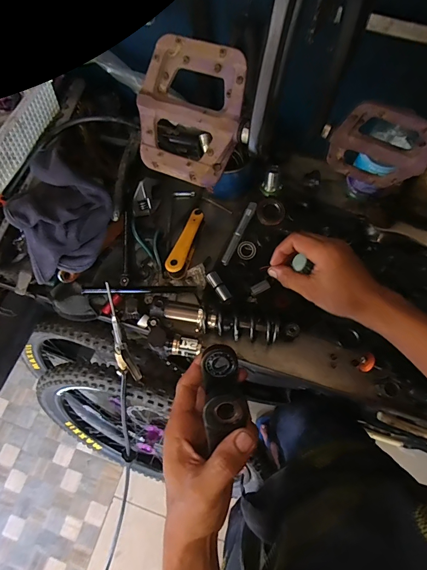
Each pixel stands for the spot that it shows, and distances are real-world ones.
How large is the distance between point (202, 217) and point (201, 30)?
0.272 m

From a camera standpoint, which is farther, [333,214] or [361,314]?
[333,214]

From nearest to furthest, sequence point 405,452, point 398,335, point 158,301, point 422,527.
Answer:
point 422,527, point 398,335, point 158,301, point 405,452

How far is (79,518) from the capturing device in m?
1.196

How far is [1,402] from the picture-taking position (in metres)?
1.321

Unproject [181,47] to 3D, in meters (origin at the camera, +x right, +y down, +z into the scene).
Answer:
(-0.027, -0.197, 0.283)

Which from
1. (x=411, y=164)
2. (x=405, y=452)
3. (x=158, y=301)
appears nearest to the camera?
(x=411, y=164)

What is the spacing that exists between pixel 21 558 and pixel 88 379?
893 millimetres

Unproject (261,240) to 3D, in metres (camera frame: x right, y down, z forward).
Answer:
(0.087, -0.079, 0.612)

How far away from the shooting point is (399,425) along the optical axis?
0.590 metres

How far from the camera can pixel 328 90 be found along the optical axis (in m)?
0.295

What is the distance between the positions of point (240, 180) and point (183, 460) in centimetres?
48.1

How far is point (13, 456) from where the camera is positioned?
49.97 inches

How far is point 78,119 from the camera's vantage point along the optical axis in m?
0.560

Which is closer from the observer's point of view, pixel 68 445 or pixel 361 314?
pixel 361 314

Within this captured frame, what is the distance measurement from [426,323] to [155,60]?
38.3cm

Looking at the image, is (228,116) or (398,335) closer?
(228,116)

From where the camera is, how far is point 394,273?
57.4 centimetres

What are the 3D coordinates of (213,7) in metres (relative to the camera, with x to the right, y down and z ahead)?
(0.000, -0.389, 0.477)

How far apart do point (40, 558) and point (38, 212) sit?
50.10 inches

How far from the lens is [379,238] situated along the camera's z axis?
22.95 inches

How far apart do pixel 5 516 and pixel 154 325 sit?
1.233 metres

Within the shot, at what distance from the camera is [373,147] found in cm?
35.4
